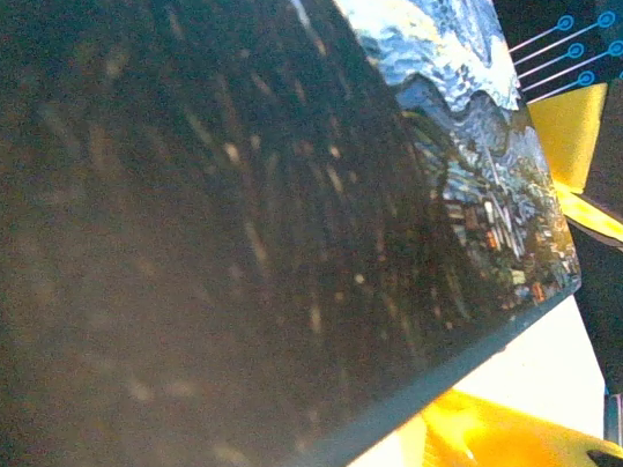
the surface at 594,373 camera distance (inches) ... 20
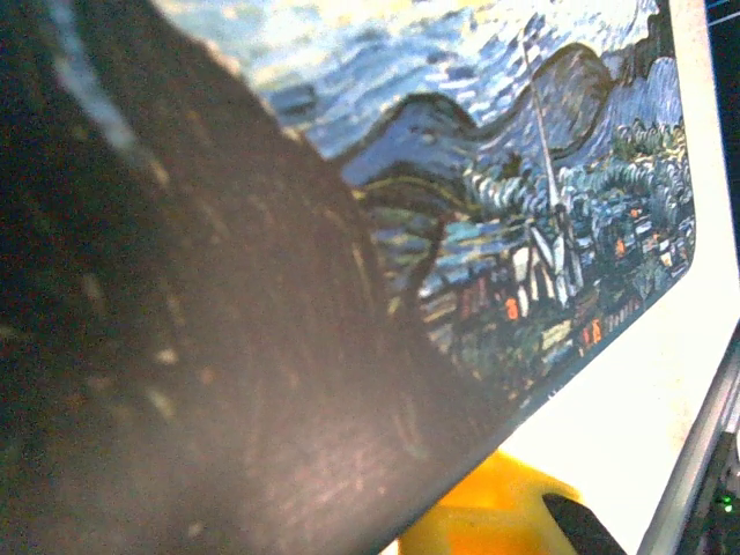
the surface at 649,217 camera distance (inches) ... 3
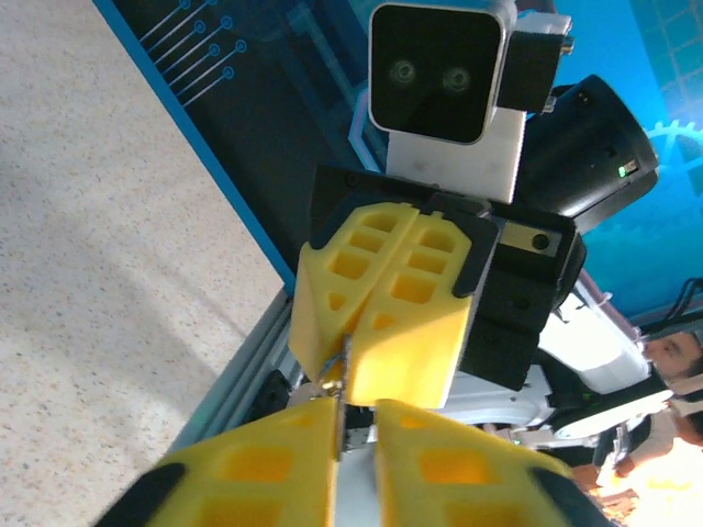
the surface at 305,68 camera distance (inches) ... 25
